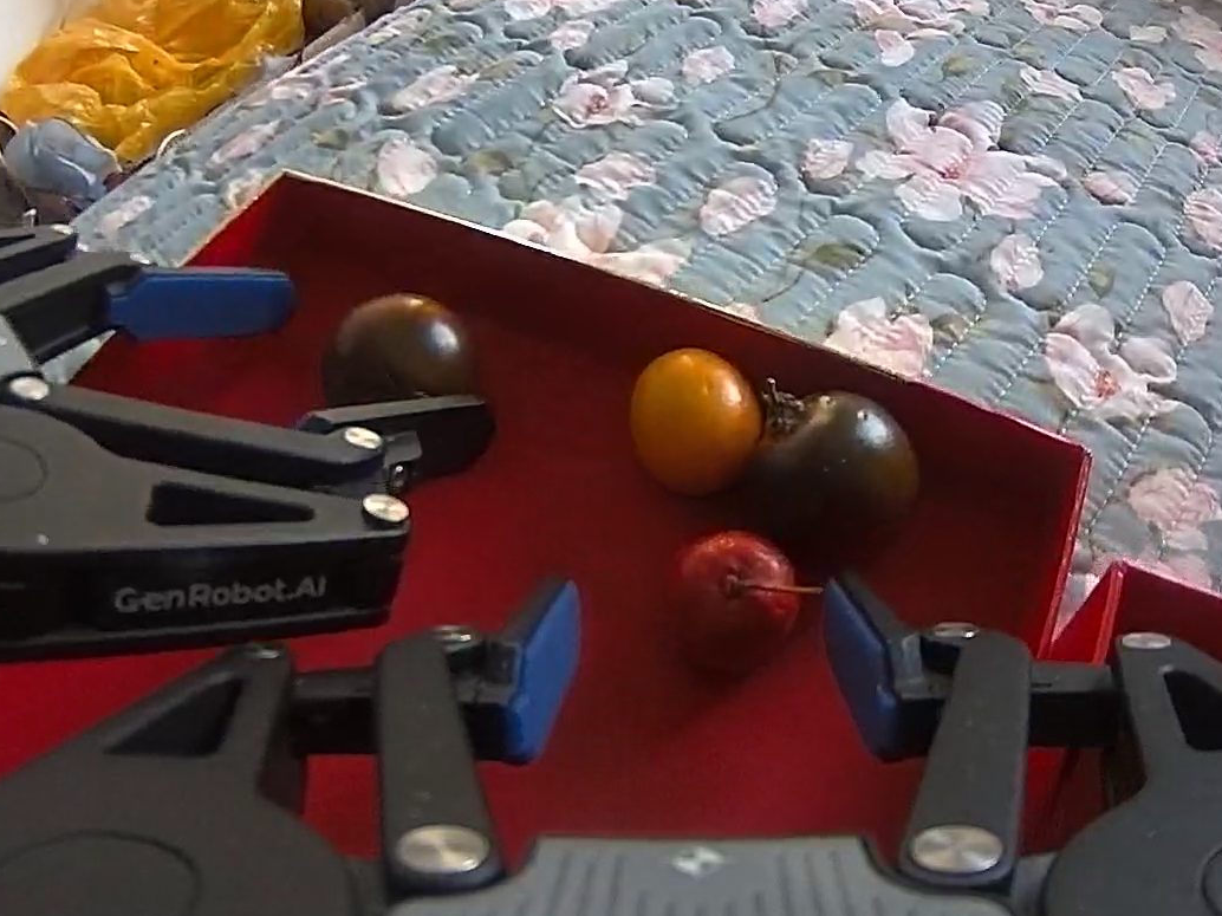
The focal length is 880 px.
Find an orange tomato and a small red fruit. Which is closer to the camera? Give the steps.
Orange tomato: at (697, 420), depth ≈ 19.4 cm
Small red fruit: at (733, 612), depth ≈ 16.9 cm
Compare the depths: 16.9 < 19.4
Answer: small red fruit
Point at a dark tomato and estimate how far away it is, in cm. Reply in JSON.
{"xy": [398, 349], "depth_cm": 19.9}
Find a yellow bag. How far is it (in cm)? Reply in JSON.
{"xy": [155, 34], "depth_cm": 87.7}
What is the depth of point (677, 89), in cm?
31.9
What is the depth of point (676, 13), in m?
0.354
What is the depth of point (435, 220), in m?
0.231
